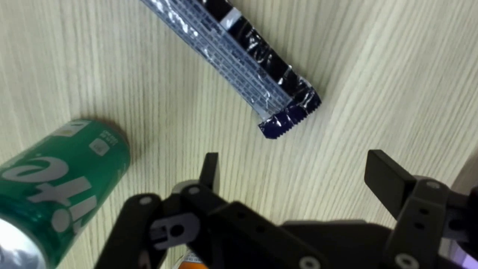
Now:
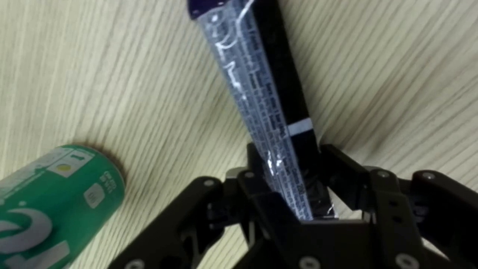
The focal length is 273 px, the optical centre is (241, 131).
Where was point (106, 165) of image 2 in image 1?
[103, 127]
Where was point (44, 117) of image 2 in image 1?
[41, 108]
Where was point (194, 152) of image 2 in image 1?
[170, 90]
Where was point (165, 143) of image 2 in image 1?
[144, 91]
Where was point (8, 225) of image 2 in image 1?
[31, 167]
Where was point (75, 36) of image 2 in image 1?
[36, 25]
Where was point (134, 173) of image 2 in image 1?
[131, 131]
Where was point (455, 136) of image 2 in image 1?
out of view
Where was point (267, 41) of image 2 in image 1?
out of view
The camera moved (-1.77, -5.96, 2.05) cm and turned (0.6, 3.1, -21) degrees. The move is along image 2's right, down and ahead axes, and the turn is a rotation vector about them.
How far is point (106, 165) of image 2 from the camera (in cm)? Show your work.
Same point in image 1: (103, 127)
Lens distortion: small
Without the rotation = (103, 127) rotated by (-0.6, -3.1, 21) degrees = (95, 76)
Parallax in y = 76 - 165 = -89 px
Pixels from centre = 76 - 131 = -55 px
Depth = (focal length * move down - pixels from centre * move ahead) / parallax = (273 * (-5.96) - (-55) * 2.05) / (-89) = (-1627.08 - (-112.75)) / (-89) = -1514.33 / (-89) = 17.0 cm
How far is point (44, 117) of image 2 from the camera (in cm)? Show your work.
Same point in image 1: (41, 108)
Lens distortion: small
Without the rotation = (41, 108) rotated by (-0.6, -3.1, 21) degrees = (40, 34)
Parallax in y = 34 - 117 = -83 px
Pixels from centre = 34 - 131 = -97 px
Depth = (focal length * move down - pixels from centre * move ahead) / parallax = (273 * (-5.96) - (-97) * 2.05) / (-83) = (-1627.08 - (-198.85)) / (-83) = -1428.23 / (-83) = 17.2 cm
